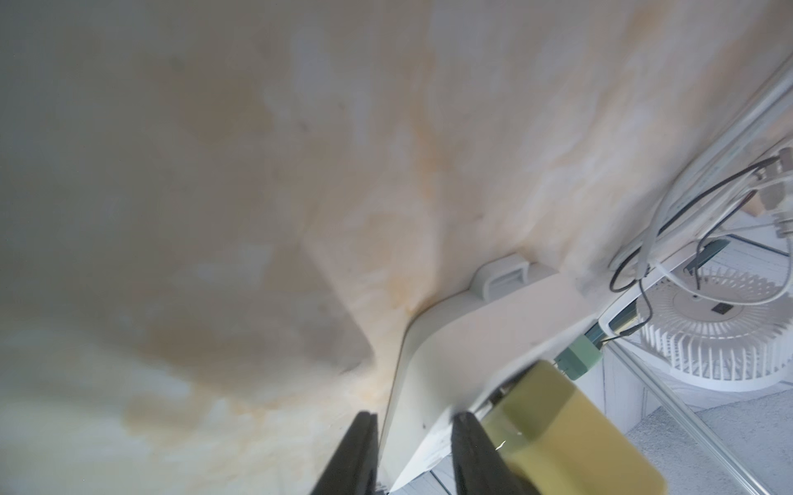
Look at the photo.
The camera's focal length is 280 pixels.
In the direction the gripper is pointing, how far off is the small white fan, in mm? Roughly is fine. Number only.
153
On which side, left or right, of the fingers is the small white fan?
right
